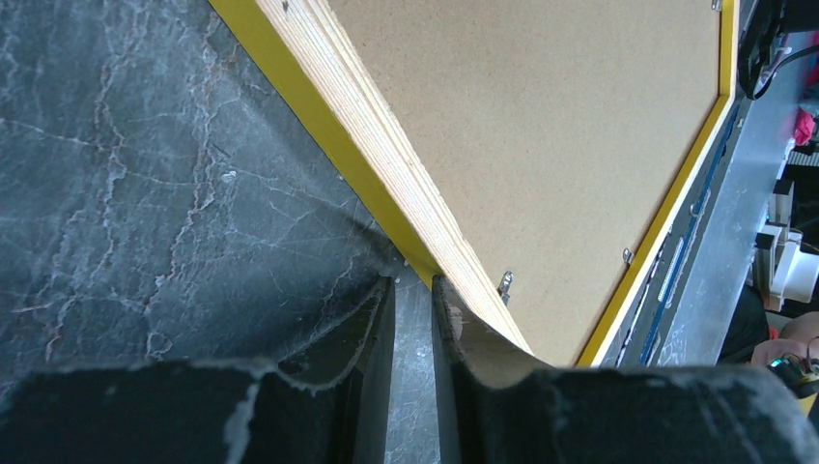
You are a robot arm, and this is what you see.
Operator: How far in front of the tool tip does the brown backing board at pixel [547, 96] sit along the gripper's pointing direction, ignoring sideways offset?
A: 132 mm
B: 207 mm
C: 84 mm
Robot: C
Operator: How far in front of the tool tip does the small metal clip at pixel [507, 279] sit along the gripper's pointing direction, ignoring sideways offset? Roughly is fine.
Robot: 26 mm
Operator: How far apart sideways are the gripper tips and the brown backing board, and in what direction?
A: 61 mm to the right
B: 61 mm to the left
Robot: A
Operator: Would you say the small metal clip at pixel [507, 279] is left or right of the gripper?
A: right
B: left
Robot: A
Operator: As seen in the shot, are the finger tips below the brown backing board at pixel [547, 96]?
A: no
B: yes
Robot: B
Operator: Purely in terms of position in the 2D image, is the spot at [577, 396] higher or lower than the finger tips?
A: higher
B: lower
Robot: B
